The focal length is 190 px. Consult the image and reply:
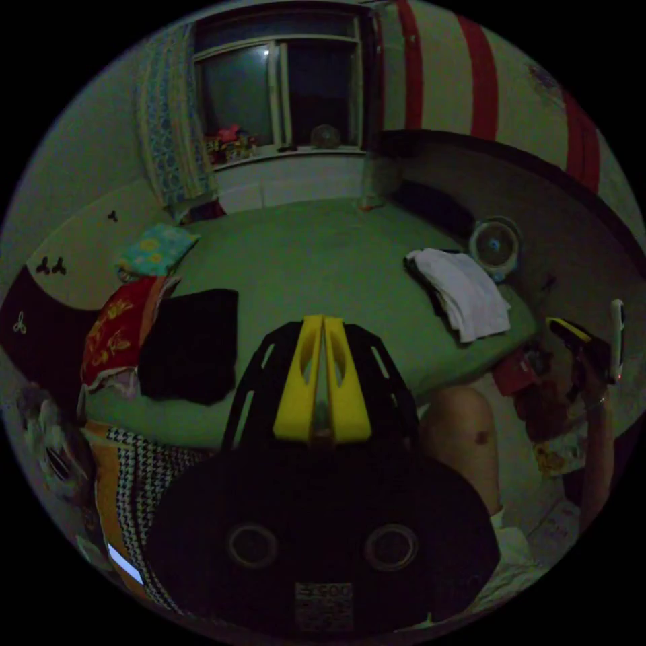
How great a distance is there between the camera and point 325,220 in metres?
1.318

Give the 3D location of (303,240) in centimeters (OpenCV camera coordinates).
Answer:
(-13.8, -54.6, 109.4)

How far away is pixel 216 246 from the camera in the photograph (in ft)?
3.676

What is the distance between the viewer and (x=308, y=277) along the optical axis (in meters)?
0.849

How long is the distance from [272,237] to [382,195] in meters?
1.533

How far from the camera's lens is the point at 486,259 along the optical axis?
0.854 meters

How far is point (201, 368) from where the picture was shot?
0.500 meters

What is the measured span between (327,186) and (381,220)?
854 mm

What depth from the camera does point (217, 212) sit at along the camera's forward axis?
1.531 m

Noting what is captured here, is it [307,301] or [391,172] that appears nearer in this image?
[307,301]

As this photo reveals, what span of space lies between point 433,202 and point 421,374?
1707 millimetres

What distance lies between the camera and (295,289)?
31.44 inches

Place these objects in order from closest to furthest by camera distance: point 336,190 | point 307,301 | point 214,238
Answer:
point 307,301
point 214,238
point 336,190

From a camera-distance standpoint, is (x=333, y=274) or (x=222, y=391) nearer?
(x=222, y=391)

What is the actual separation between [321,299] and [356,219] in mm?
972

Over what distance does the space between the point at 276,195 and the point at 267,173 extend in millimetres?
256

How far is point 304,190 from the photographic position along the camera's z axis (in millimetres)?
1655

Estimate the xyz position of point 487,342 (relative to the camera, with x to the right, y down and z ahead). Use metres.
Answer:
(0.625, 0.050, 0.579)

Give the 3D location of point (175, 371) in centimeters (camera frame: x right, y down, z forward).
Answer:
(-47.2, 13.3, 47.5)

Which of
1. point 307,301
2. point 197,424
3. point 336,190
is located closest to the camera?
point 197,424

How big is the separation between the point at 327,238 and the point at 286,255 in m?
0.300

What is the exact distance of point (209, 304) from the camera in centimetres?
64.9

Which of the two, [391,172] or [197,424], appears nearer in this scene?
[197,424]
